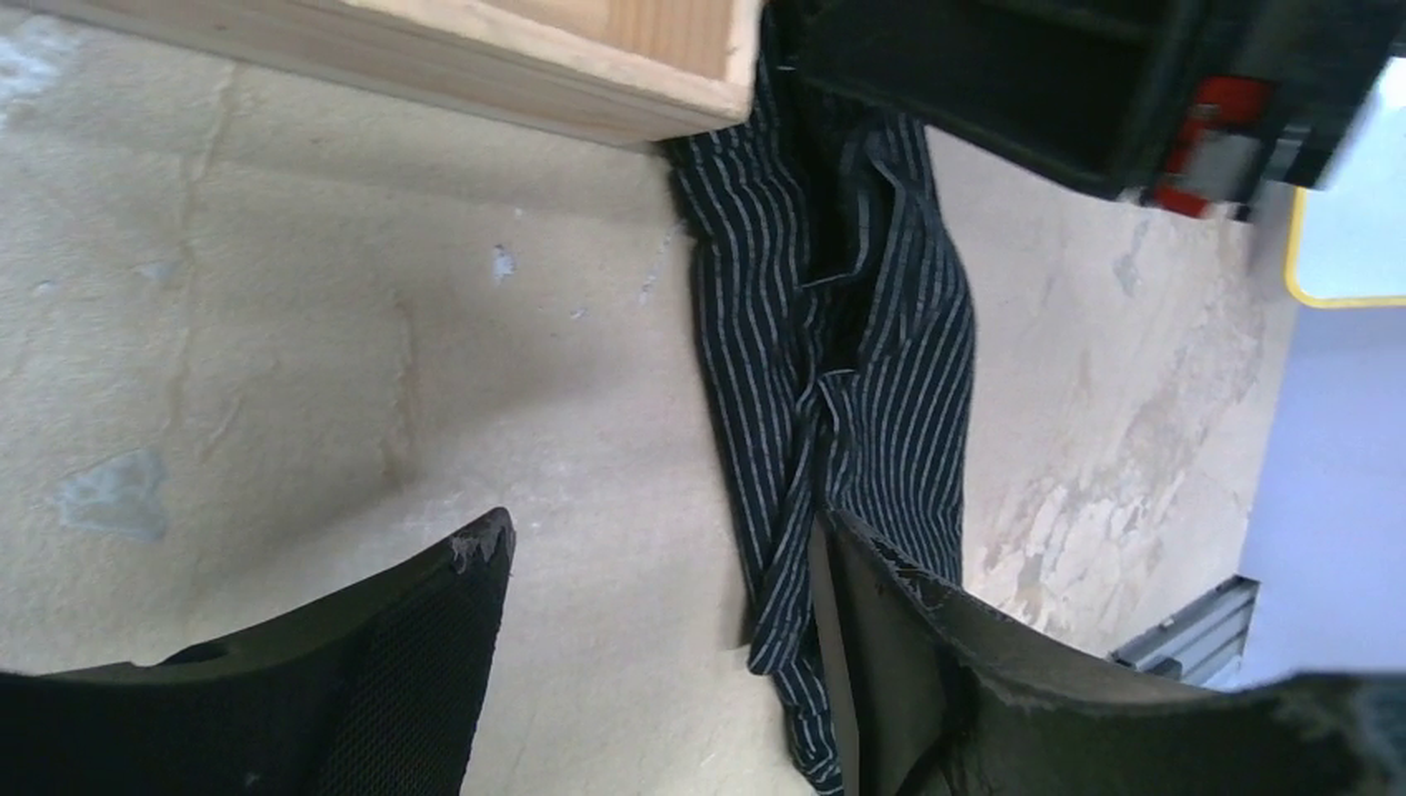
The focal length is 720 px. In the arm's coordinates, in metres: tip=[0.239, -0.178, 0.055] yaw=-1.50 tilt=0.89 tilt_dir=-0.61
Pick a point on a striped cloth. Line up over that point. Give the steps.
Striped cloth: at (833, 302)
Where the gripper would land: (566, 473)
Offset right in the image: about 0.089 m
Offset up in the image: about 0.044 m
Image right, in the arm's axes = (cos(yaw), sin(yaw)) = (cos(-1.50), sin(-1.50)) = (0.071, -0.997)
Image up, in the arm's axes = (-sin(yaw), cos(yaw)) = (0.997, 0.071)
Move = offset right * image right + offset up * image up = 0.089 * (0.071, -0.997) + 0.044 * (0.997, 0.071) = (0.050, -0.086) m
Target = tip + move = (0.239, -0.178) + (0.050, -0.086) = (0.289, -0.264) m
Length of the move = sqrt(0.050^2 + (-0.086)^2) = 0.099 m
Lined up before moving (within 0.02 m)? 0.099 >= 0.02, so no
